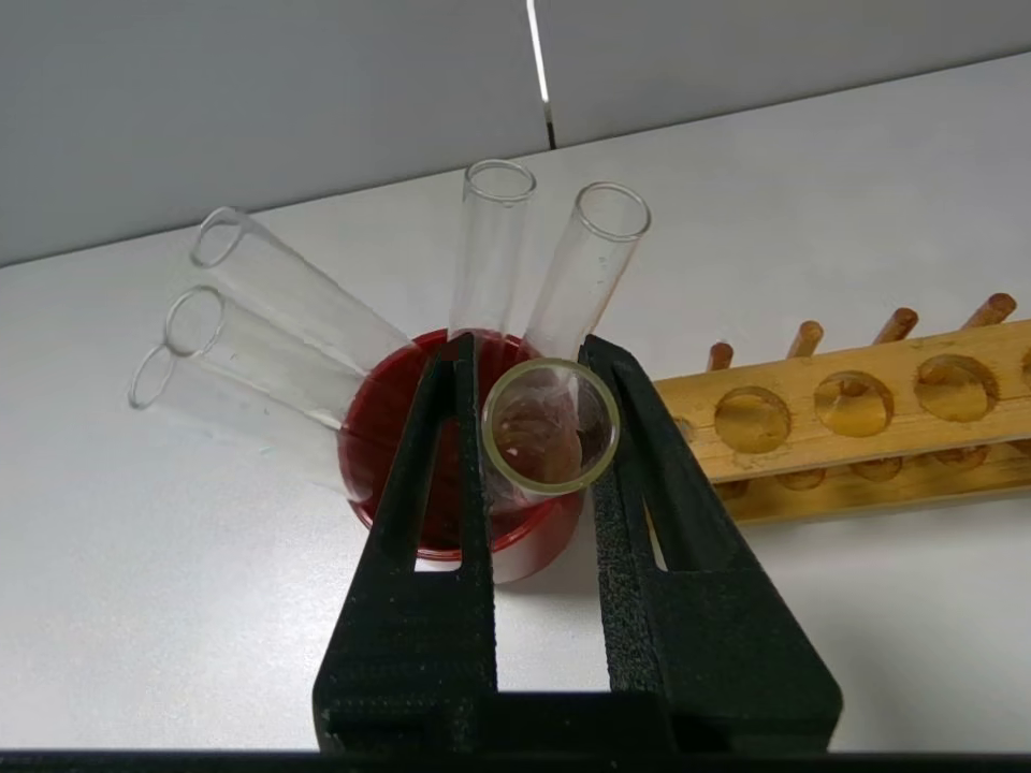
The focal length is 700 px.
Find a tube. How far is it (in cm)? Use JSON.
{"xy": [564, 315], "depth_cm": 19.9}
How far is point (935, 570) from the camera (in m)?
0.266
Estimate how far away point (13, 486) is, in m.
0.380
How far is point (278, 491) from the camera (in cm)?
34.3
